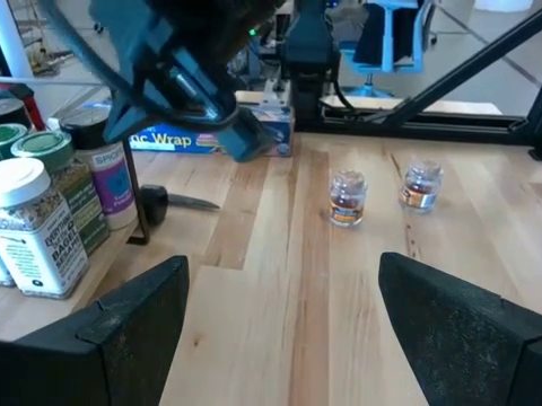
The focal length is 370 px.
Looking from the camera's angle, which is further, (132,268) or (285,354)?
(132,268)

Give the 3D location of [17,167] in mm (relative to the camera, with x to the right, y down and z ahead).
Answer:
(-176, -25, 241)

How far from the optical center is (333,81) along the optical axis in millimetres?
585

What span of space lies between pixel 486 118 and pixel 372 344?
49.5 centimetres

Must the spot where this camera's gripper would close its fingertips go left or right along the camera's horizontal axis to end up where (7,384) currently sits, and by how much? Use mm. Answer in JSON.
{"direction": "left", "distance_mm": 31}

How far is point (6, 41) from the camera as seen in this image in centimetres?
218.3

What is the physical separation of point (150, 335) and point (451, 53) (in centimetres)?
384.9

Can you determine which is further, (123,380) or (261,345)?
(261,345)

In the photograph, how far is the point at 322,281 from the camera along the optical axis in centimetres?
36.3

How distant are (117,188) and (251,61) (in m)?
2.496

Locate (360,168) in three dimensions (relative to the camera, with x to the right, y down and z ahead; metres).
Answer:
(0.128, -0.049, 0.535)

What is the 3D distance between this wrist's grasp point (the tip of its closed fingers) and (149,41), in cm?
13.9

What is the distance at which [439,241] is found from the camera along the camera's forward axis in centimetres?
41.4

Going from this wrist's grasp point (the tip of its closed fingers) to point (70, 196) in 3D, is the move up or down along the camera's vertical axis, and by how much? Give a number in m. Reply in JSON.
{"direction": "up", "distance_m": 0.025}

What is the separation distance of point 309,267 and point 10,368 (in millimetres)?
351

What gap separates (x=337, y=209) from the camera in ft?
1.390

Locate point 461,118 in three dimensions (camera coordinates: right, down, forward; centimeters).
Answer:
(31.9, -14.1, 63.4)

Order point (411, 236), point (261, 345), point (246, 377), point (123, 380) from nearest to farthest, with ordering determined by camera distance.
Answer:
point (123, 380), point (246, 377), point (261, 345), point (411, 236)

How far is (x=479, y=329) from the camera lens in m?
0.069

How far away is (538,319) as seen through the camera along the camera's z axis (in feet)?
0.223

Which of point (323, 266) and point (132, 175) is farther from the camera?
point (323, 266)

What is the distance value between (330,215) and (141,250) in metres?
0.220

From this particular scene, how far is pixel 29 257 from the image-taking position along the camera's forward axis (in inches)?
9.98

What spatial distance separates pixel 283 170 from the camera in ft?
1.736

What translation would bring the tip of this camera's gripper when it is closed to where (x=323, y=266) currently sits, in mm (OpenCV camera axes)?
(50, 46, 270)

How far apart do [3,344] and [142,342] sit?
0.037m

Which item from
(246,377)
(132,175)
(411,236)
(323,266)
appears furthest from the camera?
(411,236)
